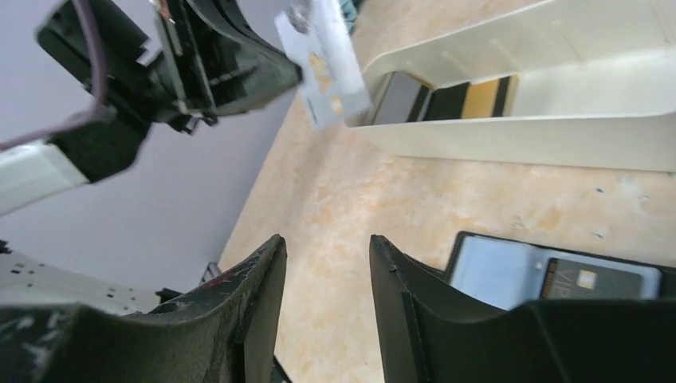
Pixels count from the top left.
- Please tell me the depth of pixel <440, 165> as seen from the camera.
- Depth: 381 mm.
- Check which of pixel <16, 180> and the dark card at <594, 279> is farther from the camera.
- I'd go with pixel <16, 180>.
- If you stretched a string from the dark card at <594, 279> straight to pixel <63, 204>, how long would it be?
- Roughly 869 mm.
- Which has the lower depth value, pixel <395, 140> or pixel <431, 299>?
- pixel <431, 299>
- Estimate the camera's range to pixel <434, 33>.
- That's 495 mm.
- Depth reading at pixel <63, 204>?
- I'd estimate 695 mm.
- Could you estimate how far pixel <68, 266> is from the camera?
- Somewhere near 716 mm.
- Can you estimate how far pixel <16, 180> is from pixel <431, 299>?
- It comes to 424 mm.
